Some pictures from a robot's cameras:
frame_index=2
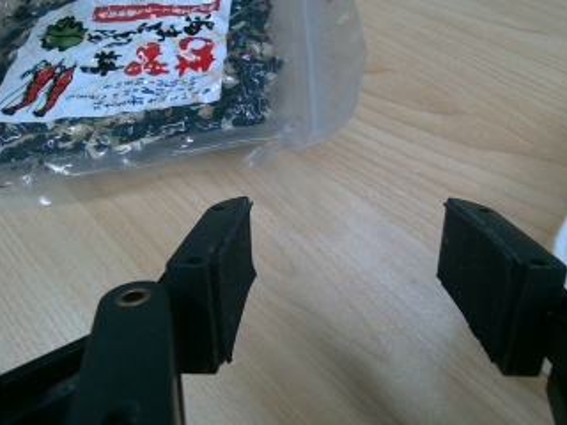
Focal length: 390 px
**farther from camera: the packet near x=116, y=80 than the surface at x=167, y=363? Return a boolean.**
true

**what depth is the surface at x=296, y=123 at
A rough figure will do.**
The camera is separated from the surface at x=296, y=123 by 20 cm.

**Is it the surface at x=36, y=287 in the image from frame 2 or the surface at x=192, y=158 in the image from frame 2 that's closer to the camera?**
Between the surface at x=36, y=287 in the image from frame 2 and the surface at x=192, y=158 in the image from frame 2, the one that comes first in depth is the surface at x=36, y=287 in the image from frame 2.

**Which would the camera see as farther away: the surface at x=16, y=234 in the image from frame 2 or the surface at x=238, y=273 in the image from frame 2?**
Depth comparison of the surface at x=16, y=234 in the image from frame 2 and the surface at x=238, y=273 in the image from frame 2: the farther is the surface at x=16, y=234 in the image from frame 2.

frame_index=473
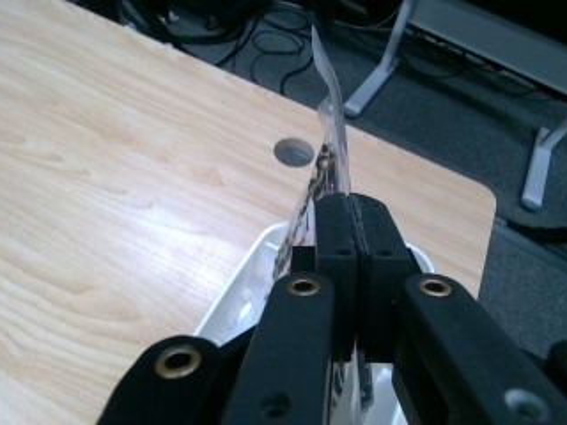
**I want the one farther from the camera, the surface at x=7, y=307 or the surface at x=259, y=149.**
Of the surface at x=7, y=307 and the surface at x=259, y=149, the more distant from the viewpoint is the surface at x=259, y=149.

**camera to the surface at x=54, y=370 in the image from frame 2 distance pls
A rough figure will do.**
The distance between the lens and the surface at x=54, y=370 in the image from frame 2 is 7 cm.

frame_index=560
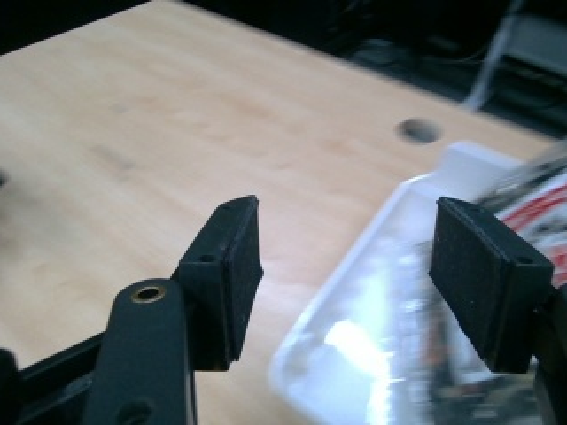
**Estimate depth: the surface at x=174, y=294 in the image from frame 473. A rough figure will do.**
As far as I can tell, the surface at x=174, y=294 in the image from frame 473 is 35 cm from the camera.

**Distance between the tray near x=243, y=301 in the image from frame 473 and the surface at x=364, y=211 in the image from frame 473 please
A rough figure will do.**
distance from the tray near x=243, y=301 in the image from frame 473 to the surface at x=364, y=211 in the image from frame 473 is roughly 25 cm

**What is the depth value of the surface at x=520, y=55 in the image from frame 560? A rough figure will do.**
The surface at x=520, y=55 in the image from frame 560 sits 135 cm from the camera.

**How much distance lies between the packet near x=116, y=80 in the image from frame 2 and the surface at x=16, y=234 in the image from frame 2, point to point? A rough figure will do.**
The surface at x=16, y=234 in the image from frame 2 lies at a distance from the packet near x=116, y=80 in the image from frame 2 of about 9 cm.

